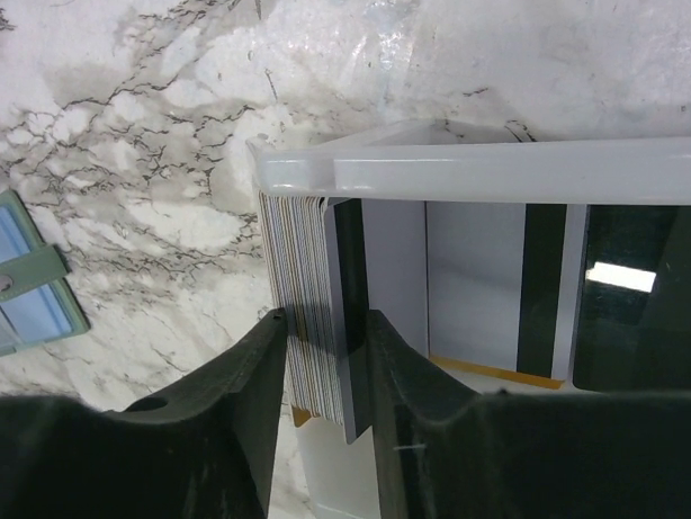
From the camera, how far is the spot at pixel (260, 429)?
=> 9.4 centimetres.
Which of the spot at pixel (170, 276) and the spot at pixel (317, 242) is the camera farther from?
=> The spot at pixel (170, 276).
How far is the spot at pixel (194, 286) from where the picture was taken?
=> 24.5 centimetres.
